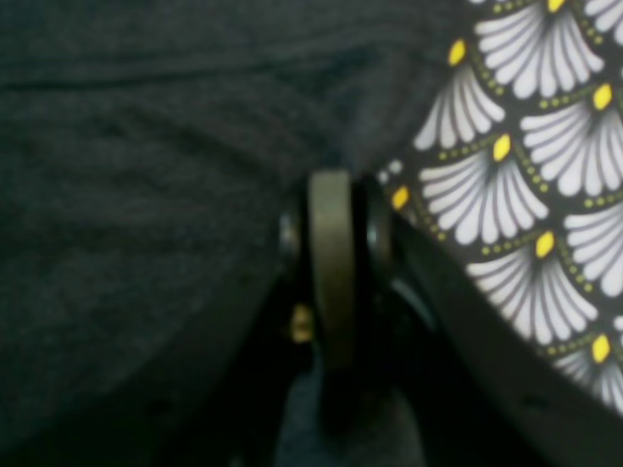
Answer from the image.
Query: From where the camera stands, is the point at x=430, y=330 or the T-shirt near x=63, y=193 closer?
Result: point at x=430, y=330
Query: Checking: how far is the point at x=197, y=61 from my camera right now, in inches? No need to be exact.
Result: 5
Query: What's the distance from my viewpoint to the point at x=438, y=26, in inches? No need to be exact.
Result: 4
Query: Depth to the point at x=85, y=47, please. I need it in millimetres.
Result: 124
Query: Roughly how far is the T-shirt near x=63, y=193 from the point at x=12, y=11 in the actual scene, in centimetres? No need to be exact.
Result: 5
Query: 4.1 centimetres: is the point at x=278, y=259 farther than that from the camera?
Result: yes
